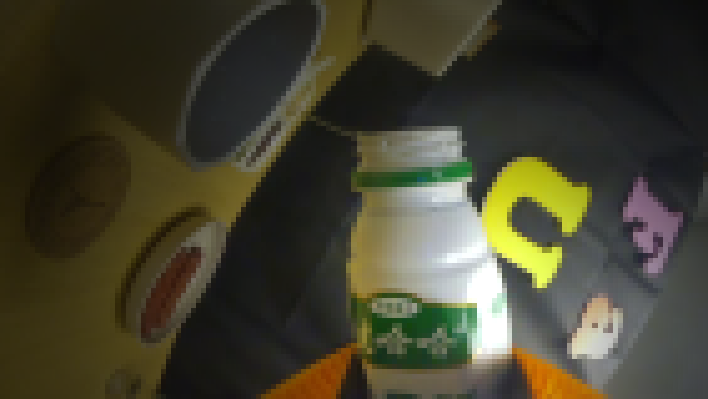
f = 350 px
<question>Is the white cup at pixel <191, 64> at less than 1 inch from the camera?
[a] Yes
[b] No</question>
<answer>b</answer>
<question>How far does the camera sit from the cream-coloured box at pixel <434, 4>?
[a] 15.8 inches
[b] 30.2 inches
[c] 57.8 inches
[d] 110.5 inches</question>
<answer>a</answer>
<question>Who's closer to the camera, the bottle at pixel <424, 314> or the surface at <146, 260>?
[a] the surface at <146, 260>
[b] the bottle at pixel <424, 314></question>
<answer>b</answer>
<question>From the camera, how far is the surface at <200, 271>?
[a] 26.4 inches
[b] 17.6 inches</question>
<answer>b</answer>
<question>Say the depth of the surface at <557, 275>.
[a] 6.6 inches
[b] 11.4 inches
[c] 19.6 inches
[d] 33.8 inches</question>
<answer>d</answer>
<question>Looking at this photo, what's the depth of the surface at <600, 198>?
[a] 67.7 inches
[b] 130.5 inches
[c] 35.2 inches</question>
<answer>c</answer>
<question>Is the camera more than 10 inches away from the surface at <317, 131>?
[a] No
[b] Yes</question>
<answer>b</answer>
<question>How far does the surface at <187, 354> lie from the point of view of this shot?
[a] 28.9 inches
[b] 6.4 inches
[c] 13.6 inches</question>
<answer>a</answer>
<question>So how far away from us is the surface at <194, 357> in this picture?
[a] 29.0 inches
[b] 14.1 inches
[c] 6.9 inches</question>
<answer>a</answer>
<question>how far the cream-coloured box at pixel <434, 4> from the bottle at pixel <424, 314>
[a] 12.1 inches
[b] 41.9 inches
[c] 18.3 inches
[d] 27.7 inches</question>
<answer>c</answer>
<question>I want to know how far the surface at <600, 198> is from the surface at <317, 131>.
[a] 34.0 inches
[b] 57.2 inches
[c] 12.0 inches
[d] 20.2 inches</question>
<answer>a</answer>
